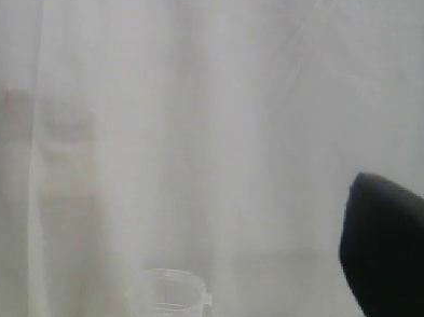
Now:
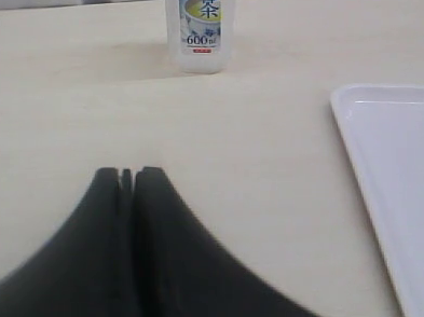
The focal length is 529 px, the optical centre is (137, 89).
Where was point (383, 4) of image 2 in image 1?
out of view
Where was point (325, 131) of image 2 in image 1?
out of view
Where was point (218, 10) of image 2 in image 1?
out of view
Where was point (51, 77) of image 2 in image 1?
out of view
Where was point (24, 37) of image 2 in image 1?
out of view
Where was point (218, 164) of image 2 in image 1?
out of view
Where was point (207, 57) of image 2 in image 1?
out of view
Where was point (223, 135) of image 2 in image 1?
out of view
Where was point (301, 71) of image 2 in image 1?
out of view
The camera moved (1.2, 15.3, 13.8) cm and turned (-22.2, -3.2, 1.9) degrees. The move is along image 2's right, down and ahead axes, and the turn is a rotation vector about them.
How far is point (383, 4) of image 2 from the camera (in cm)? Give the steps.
In image 1: out of view, so can't triangulate
Depth by eye ≈ 63.4 cm
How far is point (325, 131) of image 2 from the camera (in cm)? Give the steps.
In image 1: out of view, so can't triangulate
Depth by eye ≈ 44.1 cm
